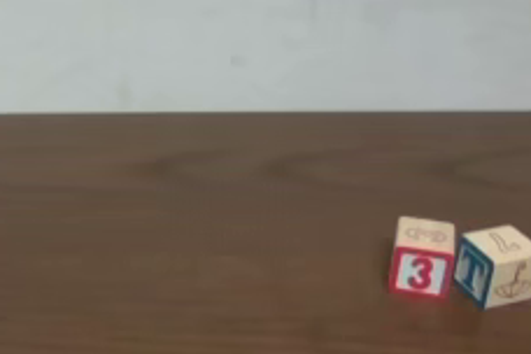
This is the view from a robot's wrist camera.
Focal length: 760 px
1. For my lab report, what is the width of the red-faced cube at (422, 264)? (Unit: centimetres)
2.9 centimetres
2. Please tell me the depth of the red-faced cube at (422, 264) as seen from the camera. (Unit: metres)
0.391 metres
